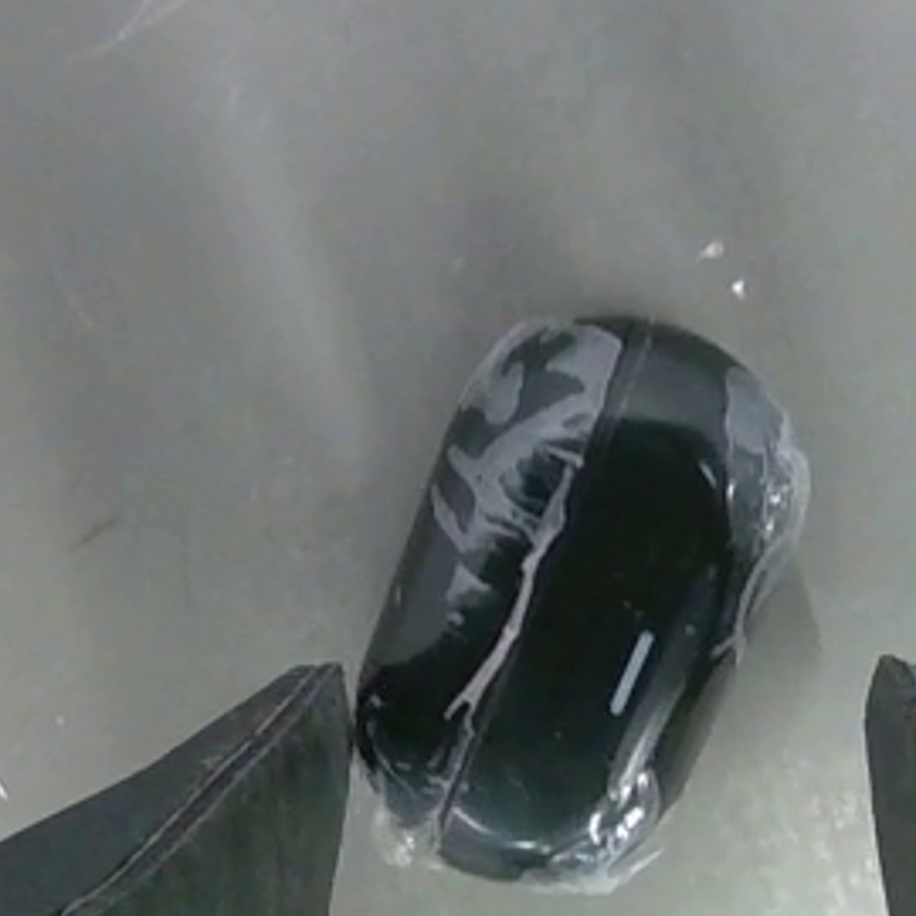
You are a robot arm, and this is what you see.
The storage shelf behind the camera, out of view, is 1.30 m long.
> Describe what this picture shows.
A glossy black rounded object in clear plastic wrap sits on a grey surface, with two dark gripper fingers reaching in from the bottom corners.
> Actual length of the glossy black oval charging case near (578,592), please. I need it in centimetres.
6.7
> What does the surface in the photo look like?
It is a plain, dull grey surface with a few faint marks and small bright specks.
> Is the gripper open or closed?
It is open.
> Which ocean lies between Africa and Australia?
The Indian Ocean lies between Africa and Australia.
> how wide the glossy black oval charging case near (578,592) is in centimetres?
4.0
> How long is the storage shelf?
1.30 m
